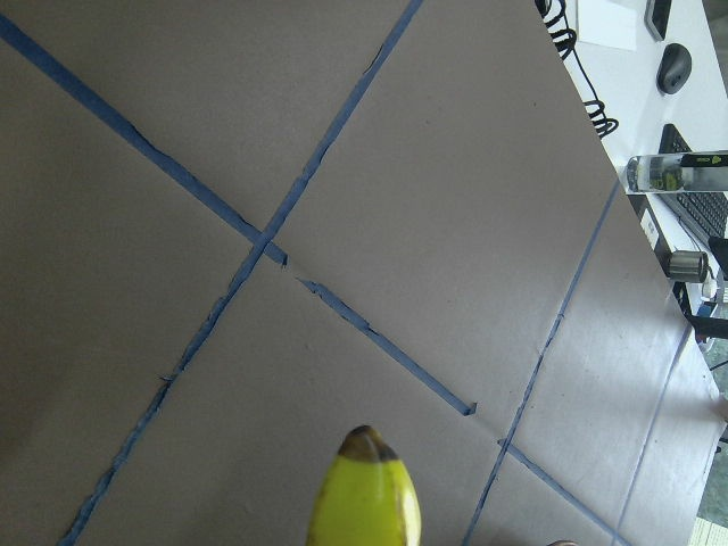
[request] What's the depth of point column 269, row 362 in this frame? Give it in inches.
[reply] 15.2 in
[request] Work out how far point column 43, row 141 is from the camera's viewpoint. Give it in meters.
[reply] 0.281 m
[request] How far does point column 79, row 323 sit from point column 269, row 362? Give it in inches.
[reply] 5.2 in
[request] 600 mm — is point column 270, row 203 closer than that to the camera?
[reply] yes
